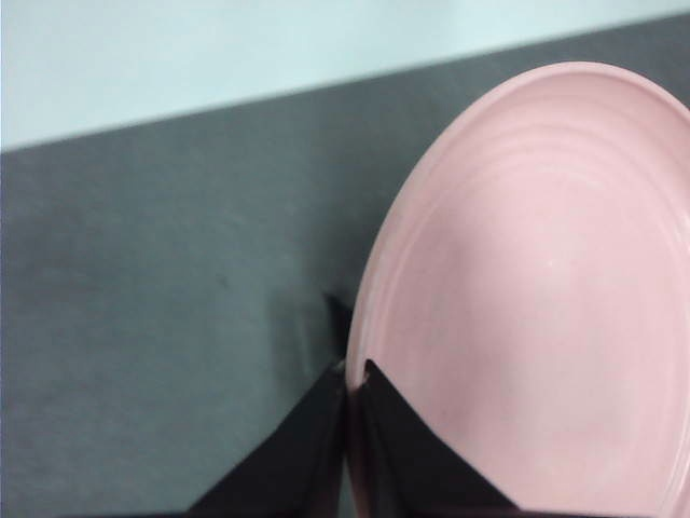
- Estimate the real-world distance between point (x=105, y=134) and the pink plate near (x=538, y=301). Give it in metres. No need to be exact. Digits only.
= 0.69
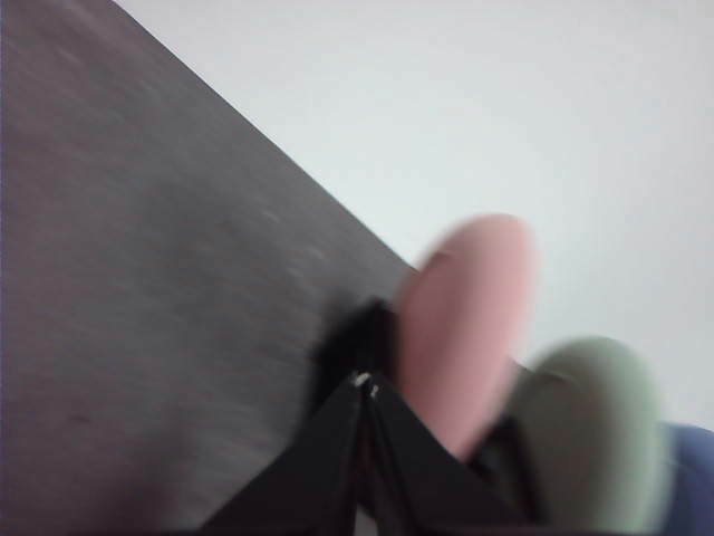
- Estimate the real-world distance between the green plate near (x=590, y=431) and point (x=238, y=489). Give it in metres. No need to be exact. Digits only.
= 0.24
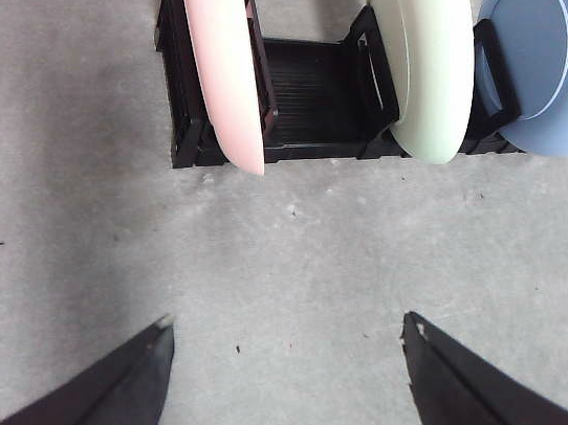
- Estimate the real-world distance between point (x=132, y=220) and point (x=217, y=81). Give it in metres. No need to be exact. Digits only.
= 0.15
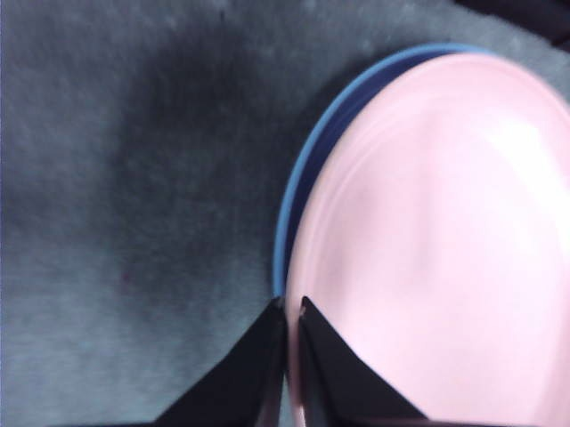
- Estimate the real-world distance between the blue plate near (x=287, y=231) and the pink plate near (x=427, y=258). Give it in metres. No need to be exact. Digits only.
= 0.06
